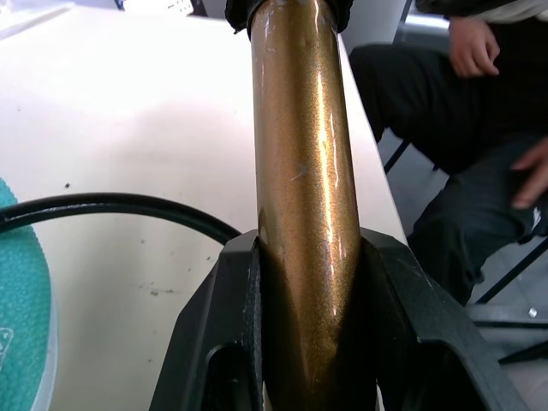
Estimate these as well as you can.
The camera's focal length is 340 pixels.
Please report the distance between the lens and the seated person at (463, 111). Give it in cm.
81.6
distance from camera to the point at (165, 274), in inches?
7.6
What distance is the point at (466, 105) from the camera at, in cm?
81.2
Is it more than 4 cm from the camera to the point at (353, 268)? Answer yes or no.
yes
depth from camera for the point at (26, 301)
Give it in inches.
4.5
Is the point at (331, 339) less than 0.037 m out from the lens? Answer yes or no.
no
